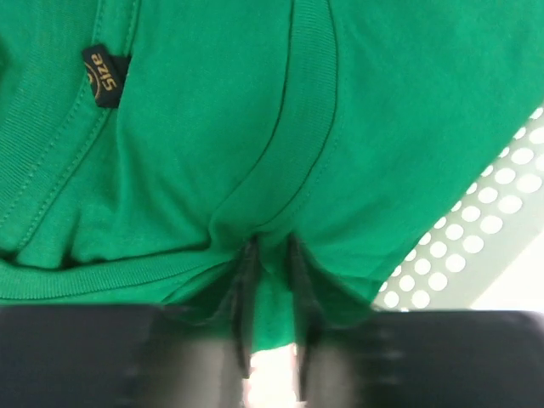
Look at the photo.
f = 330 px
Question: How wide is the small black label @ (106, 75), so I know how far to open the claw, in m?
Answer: 0.011m

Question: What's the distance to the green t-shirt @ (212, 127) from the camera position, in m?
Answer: 0.113m

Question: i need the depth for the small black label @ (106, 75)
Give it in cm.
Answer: 10.1cm

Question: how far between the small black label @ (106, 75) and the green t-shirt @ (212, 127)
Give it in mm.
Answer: 35mm

